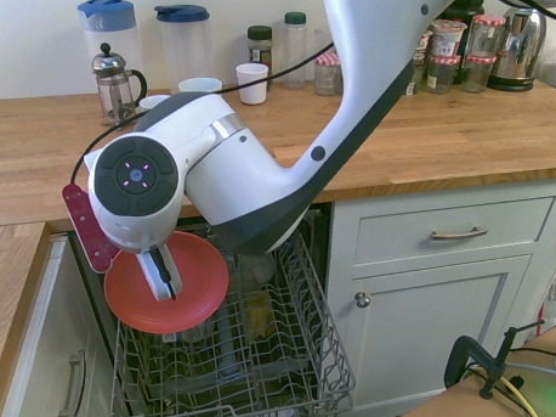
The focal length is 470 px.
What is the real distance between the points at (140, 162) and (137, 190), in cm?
2.4
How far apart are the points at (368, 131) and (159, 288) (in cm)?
30.7
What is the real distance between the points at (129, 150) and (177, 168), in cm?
4.3
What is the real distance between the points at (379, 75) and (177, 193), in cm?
20.5
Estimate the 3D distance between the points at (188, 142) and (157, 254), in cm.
17.0
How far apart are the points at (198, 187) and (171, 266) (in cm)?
14.1
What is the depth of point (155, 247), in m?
0.558
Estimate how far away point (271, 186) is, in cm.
46.6
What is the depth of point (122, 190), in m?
0.402
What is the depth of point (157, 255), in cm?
55.5
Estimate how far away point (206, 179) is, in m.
0.464
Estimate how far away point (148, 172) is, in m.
0.405
